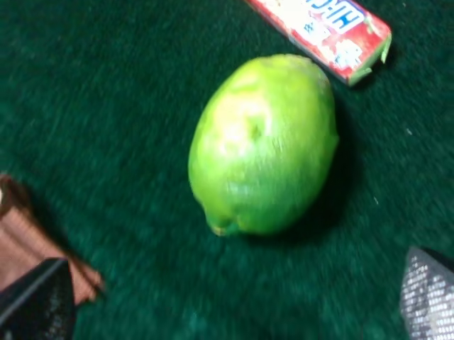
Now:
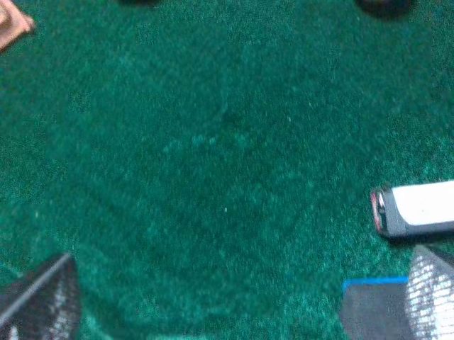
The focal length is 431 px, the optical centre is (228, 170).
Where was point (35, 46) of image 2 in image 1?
[112, 330]
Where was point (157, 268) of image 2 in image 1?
out of view
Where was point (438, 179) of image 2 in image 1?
out of view
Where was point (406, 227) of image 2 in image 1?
out of view
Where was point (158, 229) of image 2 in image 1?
out of view
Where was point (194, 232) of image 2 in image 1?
out of view
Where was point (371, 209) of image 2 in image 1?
out of view
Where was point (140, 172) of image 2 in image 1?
out of view
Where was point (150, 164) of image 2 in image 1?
out of view
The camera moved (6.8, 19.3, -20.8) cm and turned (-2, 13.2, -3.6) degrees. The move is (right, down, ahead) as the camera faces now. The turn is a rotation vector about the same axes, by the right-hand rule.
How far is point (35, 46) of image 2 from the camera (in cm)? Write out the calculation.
Same point in image 1: (112, 330)
Lens distortion: small
Corrected for the turn = (112, 330) rotated by (2, -13.2, 3.6) degrees = (-12, 316)
Parallax in y = 316 - 46 = 270 px
Pixels from centre = 316 - 170 = 146 px
Depth = (focal length * move down - pixels from centre * move ahead) / parallax = (431 * 19.3 - 146 * (-20.8)) / 270 = (8318.3 - (-3036.8)) / 270 = 11355.1 / 270 = 42.1 cm
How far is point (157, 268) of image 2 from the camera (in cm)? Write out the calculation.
Same point in image 1: out of view, so can't triangulate
Depth: about 41.7 cm
